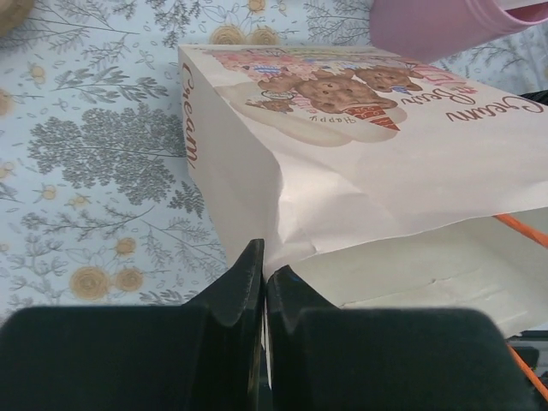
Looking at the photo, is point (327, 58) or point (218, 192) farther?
point (327, 58)

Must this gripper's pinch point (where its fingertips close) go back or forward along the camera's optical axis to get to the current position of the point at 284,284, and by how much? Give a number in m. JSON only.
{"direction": "back", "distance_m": 0.055}

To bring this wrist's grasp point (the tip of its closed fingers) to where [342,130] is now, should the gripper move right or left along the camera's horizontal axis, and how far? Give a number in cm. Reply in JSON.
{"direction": "right", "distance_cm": 4.0}

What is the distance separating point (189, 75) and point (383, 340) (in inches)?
9.91

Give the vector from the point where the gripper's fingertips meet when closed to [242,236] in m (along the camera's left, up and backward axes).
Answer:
(0.012, 0.003, -0.031)

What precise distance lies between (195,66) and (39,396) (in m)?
0.236

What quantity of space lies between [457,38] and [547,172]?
23.3 centimetres

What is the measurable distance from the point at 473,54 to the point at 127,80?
44.4cm

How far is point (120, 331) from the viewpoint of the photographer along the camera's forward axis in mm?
32

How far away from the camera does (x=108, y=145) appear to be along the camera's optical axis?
0.350m

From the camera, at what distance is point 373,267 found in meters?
0.246

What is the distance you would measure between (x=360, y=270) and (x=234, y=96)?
5.81 inches

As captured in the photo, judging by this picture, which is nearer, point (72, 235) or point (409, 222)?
point (409, 222)

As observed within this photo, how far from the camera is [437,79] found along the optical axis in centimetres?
25.3

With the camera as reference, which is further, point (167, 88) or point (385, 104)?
point (167, 88)

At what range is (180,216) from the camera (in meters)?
0.381

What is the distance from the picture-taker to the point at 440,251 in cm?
25.5

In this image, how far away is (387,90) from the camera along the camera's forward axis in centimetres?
22.7

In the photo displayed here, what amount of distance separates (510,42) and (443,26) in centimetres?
23.0

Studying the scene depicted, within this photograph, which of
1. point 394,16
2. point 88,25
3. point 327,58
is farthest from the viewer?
point 394,16

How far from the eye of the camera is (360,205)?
12.9 centimetres

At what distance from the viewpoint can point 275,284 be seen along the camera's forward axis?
9.7cm

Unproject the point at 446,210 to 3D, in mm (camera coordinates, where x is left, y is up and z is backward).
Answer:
(-70, -1, -131)

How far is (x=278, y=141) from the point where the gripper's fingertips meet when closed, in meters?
0.049

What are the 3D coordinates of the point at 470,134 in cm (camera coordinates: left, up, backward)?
(-10.7, 3.9, -17.6)

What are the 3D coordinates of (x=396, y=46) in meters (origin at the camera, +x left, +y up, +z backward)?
(-0.149, 0.186, -0.382)

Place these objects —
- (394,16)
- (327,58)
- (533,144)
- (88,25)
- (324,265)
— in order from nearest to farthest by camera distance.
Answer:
(533,144)
(324,265)
(327,58)
(88,25)
(394,16)
